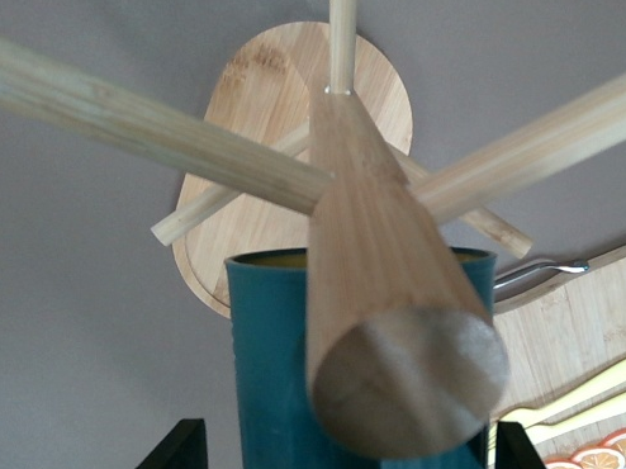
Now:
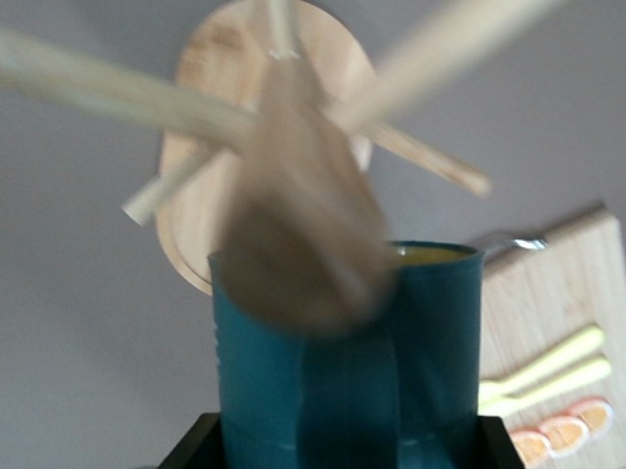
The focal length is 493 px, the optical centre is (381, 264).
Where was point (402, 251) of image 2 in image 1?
hidden
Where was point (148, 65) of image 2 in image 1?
[190, 83]
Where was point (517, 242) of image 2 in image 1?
[558, 267]
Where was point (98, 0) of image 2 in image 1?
[143, 19]
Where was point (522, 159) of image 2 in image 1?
[566, 182]
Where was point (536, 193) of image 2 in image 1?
[579, 217]
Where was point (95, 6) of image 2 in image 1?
[141, 25]
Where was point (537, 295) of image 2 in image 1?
[577, 322]
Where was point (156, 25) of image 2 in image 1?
[200, 44]
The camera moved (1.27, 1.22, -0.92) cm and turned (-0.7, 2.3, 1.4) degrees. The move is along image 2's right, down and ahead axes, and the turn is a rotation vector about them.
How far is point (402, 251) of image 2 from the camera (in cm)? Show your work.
Same point in image 1: hidden, so can't triangulate
Estimated depth ≈ 14.7 cm
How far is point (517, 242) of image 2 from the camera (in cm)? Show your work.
Same point in image 1: (558, 267)
Lens distortion: small
Corrected for the turn = (558, 267) rotated by (0.7, -2.3, -1.4) degrees = (536, 257)
Disparity in x = 536 − 517 = 19 px
Pixels from centre = 536 − 381 = 155 px
Depth = (focal length × move right − pixels from centre × move ahead) / disparity = (493 × 1.27 − 155 × (-0.92)) / 19 = (626.11 − (-142.6)) / 19 = 768.71 / 19 = 40.5 cm
